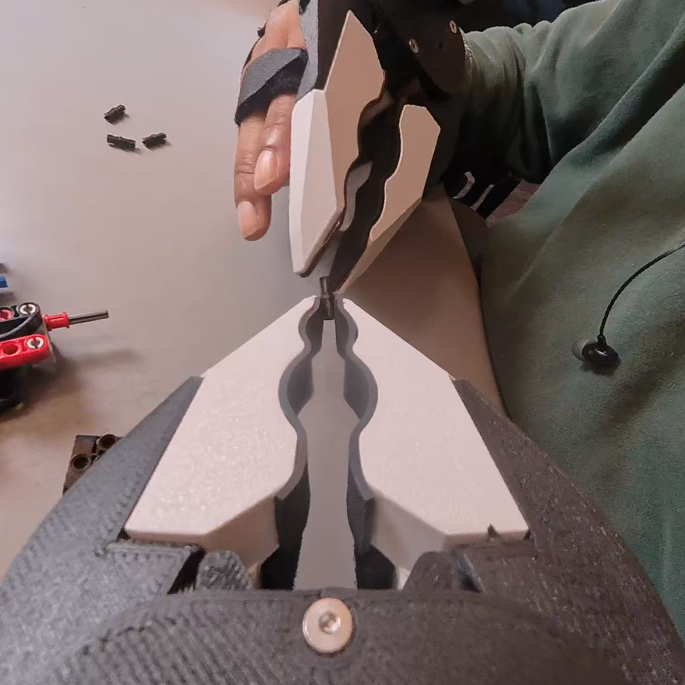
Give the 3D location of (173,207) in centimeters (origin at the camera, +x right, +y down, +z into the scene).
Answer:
(-10.3, -8.2, 24.9)

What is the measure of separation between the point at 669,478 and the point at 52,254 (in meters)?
0.314

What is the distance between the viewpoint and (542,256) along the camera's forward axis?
0.895 ft

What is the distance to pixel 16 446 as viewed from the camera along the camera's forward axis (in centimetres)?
15.9

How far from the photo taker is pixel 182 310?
8.54 inches

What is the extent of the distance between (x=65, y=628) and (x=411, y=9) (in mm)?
229

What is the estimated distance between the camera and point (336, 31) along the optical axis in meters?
0.153

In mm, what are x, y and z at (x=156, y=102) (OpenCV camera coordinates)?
(-132, -171, 290)

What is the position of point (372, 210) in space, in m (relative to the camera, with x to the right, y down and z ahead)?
(0.012, -0.053, 0.166)

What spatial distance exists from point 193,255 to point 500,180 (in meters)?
0.360

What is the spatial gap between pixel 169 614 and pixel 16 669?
0.061 ft

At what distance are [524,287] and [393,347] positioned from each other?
0.205m

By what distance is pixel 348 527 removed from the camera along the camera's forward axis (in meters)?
0.195

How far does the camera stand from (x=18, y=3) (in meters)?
0.285

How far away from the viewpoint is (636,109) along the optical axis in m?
0.277

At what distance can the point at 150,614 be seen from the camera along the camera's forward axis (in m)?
0.050

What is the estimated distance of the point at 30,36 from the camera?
27.3 centimetres
